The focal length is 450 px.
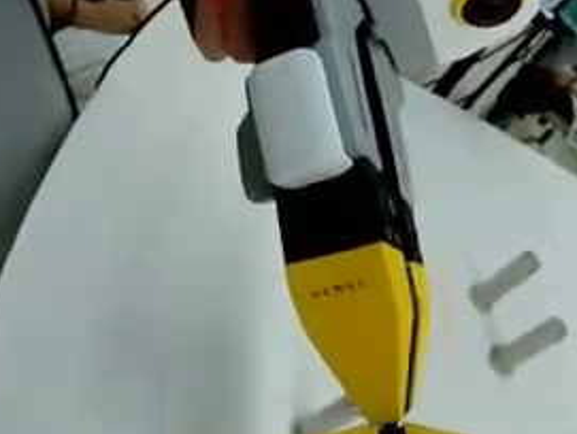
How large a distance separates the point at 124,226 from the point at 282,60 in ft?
0.619

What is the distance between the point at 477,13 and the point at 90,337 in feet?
0.744

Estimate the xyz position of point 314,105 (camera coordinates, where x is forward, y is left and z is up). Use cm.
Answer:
(10.5, -0.6, 2.7)

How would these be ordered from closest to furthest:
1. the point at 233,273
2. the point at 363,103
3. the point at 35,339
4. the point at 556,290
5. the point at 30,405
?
the point at 363,103 → the point at 30,405 → the point at 35,339 → the point at 233,273 → the point at 556,290

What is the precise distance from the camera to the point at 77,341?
0.683 feet

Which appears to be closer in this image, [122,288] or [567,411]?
[122,288]

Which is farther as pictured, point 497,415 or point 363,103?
point 497,415

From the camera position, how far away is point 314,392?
0.246 meters

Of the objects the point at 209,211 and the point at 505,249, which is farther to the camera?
the point at 505,249

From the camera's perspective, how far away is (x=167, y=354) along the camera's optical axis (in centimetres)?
22.6

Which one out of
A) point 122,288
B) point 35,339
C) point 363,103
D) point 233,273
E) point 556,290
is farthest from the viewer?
point 556,290

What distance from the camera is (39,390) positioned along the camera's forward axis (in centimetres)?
18.4

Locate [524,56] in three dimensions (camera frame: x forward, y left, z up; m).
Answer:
(1.897, -1.136, 0.814)

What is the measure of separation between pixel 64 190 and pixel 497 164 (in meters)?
0.495

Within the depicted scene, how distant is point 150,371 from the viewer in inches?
8.50

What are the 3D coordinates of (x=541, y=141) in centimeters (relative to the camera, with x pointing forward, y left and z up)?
(235.9, -150.0, 46.8)

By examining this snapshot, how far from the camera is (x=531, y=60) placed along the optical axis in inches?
76.77

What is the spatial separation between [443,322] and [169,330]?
0.670ft

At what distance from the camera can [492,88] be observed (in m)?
2.068

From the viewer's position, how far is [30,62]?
0.774 ft

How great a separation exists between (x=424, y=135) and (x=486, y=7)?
1.219 feet

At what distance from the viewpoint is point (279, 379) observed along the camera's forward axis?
24.3 cm

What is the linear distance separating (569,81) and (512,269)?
2.189 metres
